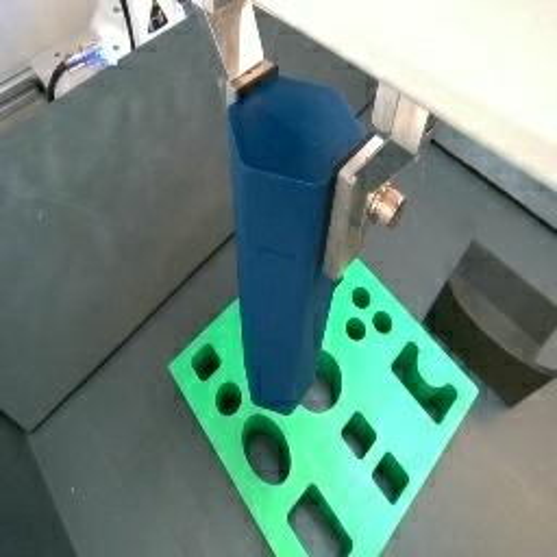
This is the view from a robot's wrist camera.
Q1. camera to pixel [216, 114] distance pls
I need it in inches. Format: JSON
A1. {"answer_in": 18.4}

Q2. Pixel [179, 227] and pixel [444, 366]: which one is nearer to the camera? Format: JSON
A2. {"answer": "pixel [444, 366]"}

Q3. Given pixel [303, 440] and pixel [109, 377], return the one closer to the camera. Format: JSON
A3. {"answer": "pixel [303, 440]"}

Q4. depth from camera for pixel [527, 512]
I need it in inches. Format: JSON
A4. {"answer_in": 13.9}

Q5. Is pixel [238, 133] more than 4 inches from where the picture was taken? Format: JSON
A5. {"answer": true}

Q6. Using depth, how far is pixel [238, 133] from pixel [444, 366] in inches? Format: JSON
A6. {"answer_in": 12.9}

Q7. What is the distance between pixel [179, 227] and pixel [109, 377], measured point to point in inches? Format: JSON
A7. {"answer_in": 6.5}

